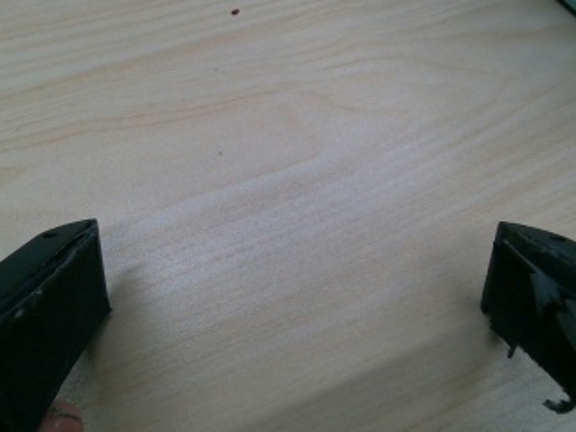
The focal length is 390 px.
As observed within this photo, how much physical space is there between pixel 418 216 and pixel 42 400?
0.126 m

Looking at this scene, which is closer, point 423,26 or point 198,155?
point 198,155

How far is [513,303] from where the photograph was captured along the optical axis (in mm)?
91

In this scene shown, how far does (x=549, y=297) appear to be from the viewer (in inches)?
3.17

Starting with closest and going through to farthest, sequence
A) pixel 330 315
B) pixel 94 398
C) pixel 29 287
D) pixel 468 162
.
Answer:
pixel 29 287 → pixel 94 398 → pixel 330 315 → pixel 468 162

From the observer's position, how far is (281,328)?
0.126 metres

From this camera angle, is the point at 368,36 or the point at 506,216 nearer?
the point at 506,216

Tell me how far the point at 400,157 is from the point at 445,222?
1.20 inches

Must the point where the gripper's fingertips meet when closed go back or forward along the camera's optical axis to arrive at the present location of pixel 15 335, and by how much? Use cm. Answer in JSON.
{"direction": "back", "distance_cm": 5.3}

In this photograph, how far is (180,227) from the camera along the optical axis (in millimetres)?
138

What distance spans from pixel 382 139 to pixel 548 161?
6.5 cm

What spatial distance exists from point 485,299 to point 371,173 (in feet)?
0.202

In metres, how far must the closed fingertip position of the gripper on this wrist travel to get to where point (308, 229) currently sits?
0.028

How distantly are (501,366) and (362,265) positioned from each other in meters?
0.052

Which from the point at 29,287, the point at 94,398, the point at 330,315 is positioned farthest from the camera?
the point at 330,315

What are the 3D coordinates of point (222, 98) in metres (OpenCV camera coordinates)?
(-0.028, -0.050, 0.165)

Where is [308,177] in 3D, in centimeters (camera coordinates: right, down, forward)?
(0.8, -1.5, 15.1)

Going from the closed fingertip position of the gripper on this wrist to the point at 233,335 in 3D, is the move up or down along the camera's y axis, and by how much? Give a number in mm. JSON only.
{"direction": "down", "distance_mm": 31}

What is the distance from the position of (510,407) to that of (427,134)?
0.100 m

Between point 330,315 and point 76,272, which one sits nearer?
point 76,272

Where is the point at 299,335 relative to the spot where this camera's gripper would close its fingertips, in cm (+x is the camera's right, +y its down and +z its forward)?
(0.2, 3.1, 1.2)

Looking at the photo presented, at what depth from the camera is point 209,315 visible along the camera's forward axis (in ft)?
0.414

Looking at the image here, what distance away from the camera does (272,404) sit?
117mm

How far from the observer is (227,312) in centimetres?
12.7

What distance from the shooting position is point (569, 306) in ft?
0.248

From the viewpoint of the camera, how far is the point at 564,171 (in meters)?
0.159

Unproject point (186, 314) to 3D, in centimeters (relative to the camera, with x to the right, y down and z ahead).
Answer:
(-3.3, 3.2, 12.6)
